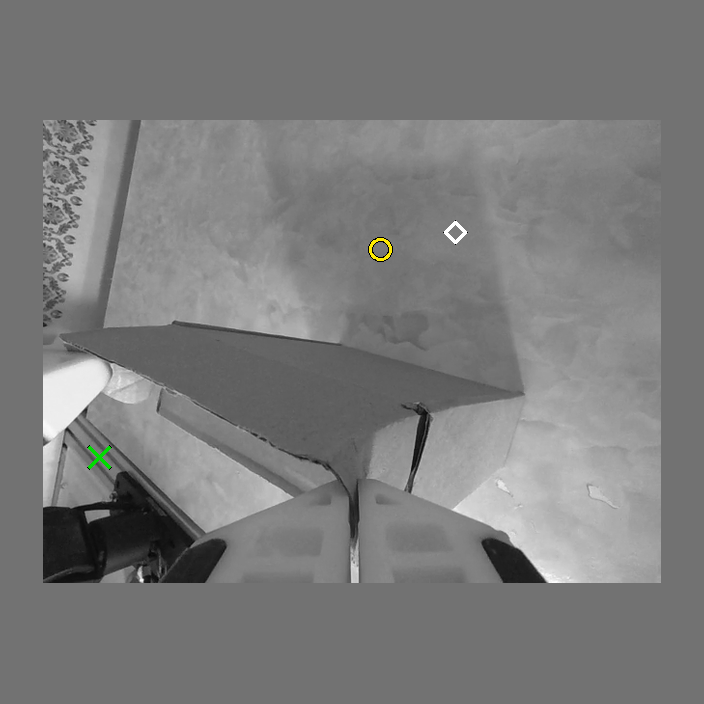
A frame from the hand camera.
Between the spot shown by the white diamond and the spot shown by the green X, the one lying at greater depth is the spot shown by the green X.
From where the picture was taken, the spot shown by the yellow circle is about 12.1 inches away.
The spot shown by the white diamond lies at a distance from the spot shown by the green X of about 24.0 inches.
